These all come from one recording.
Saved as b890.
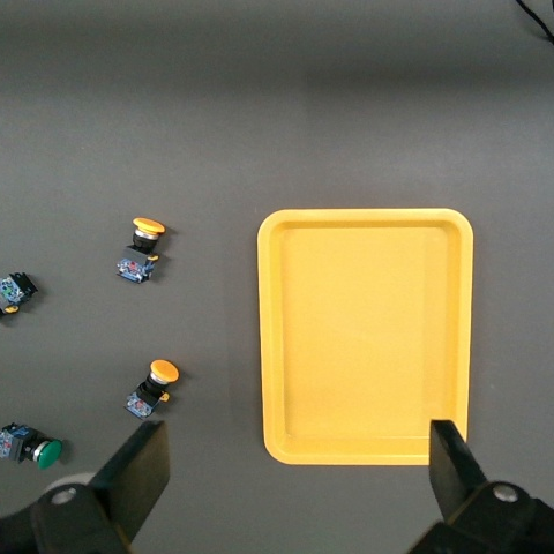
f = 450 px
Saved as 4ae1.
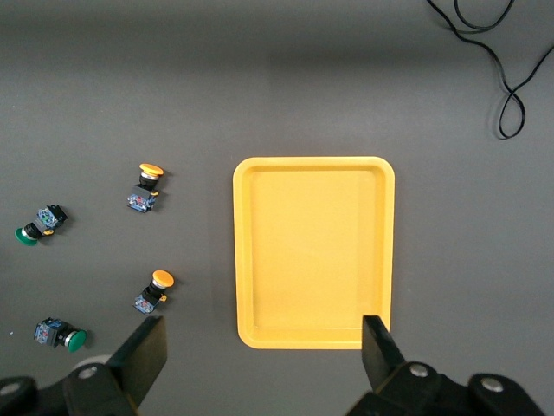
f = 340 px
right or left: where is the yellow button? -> left
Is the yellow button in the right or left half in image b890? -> left
